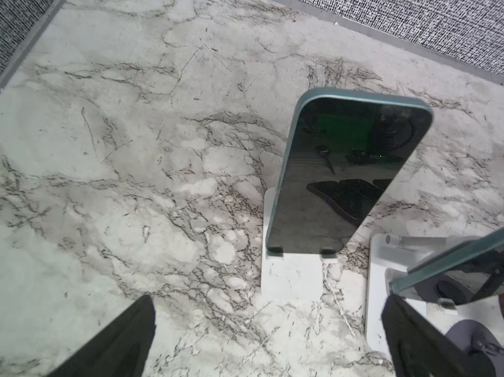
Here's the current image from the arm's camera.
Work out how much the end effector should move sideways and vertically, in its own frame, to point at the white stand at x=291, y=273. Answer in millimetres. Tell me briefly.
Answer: Move 27 mm right and 109 mm down.
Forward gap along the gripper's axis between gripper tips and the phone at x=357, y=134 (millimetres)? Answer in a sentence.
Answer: Counting only the direction the gripper points, the phone at x=357, y=134 is ahead of the jaw tips by 54 mm.
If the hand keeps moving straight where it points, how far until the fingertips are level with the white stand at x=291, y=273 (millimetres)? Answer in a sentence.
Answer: The fingertips would draw level with the white stand at x=291, y=273 after a forward move of 111 mm.
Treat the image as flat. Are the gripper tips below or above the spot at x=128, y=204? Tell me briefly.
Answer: In the image, the gripper tips are below the spot at x=128, y=204.
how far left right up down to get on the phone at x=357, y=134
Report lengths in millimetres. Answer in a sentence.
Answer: The planar move that aligns the end effector with the phone at x=357, y=134 is 47 mm right and 51 mm up.
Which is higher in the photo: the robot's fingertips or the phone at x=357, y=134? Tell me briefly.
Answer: The phone at x=357, y=134 is higher in the photo.
